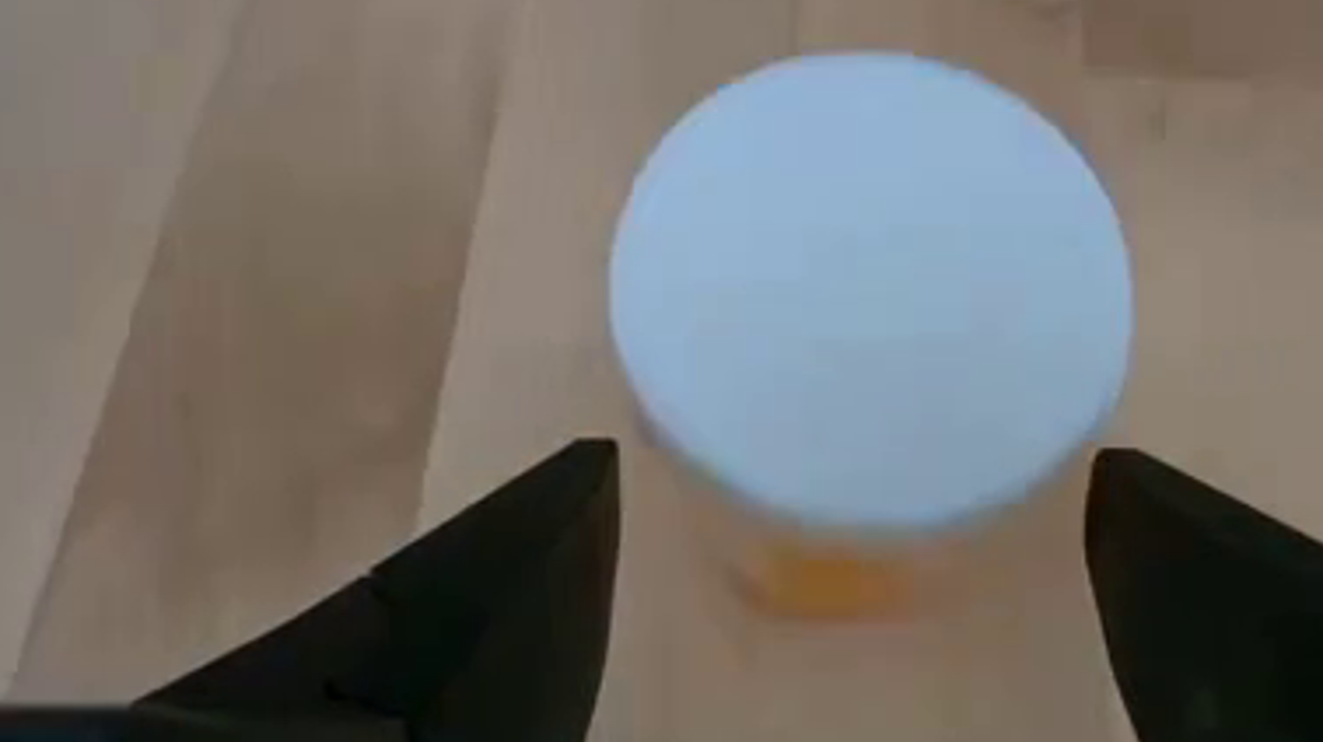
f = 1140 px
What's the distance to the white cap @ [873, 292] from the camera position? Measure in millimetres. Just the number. 93
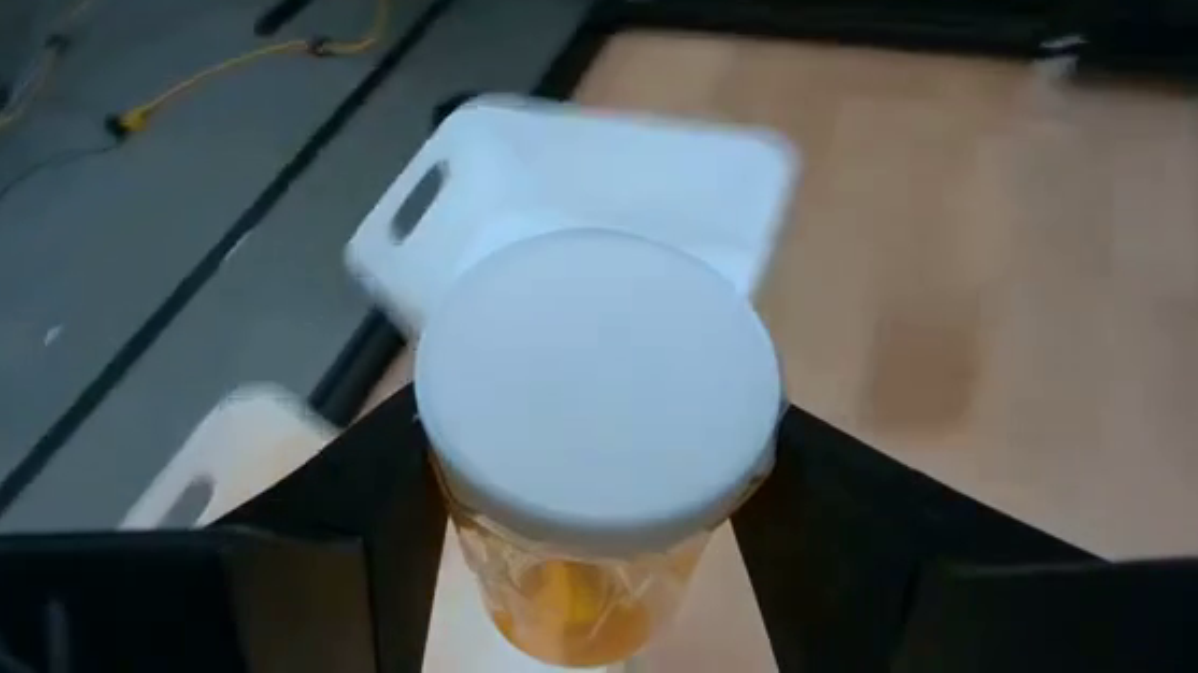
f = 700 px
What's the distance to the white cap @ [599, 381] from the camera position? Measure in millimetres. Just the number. 84
